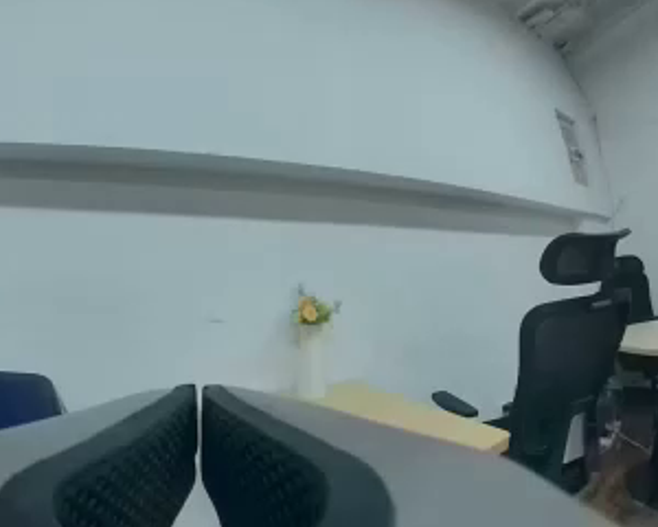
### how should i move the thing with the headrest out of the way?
hold its backrest and push gently

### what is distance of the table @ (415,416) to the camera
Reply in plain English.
Close to 97.8 cm.

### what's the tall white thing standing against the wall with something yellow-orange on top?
it looks like a white vase with flowers in it.

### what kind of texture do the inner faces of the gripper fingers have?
they're covered in a dark, bumpy grid-like texture.

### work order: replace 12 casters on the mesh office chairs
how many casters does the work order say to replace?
it says to replace 12 casters.

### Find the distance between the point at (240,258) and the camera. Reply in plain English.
It's 111.5 cm away.

